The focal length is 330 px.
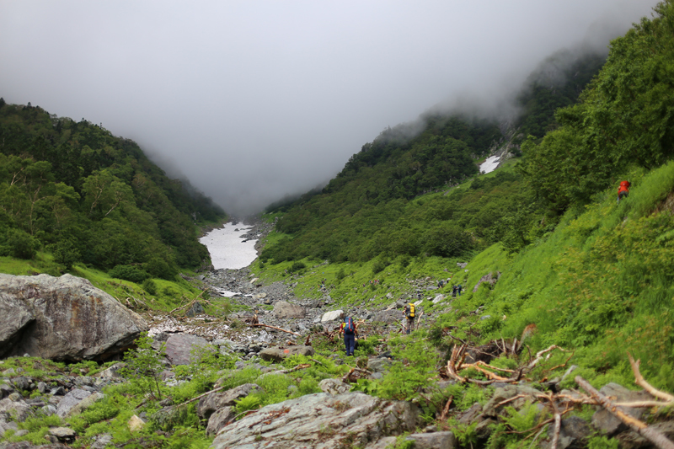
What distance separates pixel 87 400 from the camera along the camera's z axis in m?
11.5

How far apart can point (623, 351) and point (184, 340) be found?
19240mm

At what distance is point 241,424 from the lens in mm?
7492

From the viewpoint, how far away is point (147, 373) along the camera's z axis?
1158 cm

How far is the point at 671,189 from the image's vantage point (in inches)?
356

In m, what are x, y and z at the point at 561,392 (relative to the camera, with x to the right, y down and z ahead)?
(3.63, 2.73, 5.34)

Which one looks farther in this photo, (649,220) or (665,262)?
(649,220)

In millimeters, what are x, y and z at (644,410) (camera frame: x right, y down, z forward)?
(3850, 2328, 4125)

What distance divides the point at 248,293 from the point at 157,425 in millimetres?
57830

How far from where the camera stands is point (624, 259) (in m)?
8.23

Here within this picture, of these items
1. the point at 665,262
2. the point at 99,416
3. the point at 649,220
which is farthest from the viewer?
the point at 99,416

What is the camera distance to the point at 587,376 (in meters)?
5.71

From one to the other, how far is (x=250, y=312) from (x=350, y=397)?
34.8 metres

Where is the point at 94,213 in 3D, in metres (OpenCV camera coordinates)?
(-43.20, -1.95, 58.84)

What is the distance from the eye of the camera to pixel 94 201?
60.4 m

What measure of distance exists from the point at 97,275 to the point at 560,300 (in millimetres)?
41006

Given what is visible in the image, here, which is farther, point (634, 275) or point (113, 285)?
point (113, 285)

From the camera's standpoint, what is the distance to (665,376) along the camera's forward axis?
4.73 m

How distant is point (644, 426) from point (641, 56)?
62.3 feet

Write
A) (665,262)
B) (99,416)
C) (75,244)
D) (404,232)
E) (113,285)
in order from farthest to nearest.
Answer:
(404,232)
(75,244)
(113,285)
(99,416)
(665,262)

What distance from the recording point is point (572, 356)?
688 cm

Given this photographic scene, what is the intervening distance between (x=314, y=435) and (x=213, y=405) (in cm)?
462

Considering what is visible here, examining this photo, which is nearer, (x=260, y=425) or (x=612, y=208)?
(x=260, y=425)
